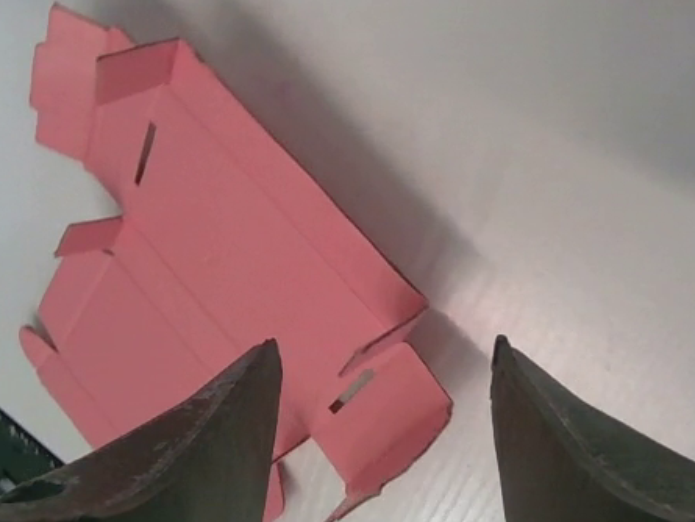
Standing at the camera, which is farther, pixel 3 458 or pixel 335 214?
pixel 3 458

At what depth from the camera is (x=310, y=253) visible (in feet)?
0.764

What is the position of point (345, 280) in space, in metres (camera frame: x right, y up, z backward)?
(0.000, -0.007, -0.226)

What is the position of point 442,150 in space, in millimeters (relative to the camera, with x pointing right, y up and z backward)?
(30, 34, -210)

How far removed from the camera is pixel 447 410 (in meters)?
0.213

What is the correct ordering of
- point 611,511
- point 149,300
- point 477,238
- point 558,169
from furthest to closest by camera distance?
point 149,300
point 477,238
point 558,169
point 611,511

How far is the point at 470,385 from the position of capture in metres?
0.228

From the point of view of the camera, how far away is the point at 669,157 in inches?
6.88

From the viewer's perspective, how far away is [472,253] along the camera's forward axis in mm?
214

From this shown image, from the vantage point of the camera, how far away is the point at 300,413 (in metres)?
0.271

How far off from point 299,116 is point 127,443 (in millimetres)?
164

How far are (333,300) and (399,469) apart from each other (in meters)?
0.062

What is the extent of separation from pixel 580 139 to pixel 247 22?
123 mm

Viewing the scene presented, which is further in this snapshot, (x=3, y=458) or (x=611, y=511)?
(x=3, y=458)

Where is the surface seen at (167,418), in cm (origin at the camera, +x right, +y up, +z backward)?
(-2.7, -2.3, -10.2)

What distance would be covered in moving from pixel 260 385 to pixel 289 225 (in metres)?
0.112

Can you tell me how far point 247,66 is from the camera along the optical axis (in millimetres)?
243

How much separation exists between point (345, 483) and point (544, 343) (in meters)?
0.108

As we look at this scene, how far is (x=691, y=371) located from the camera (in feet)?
0.610

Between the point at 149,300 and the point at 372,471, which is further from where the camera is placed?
the point at 149,300

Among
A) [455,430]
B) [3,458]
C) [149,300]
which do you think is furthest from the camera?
[3,458]

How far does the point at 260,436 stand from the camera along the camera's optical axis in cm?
12.7

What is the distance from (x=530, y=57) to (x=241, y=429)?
13.4 cm
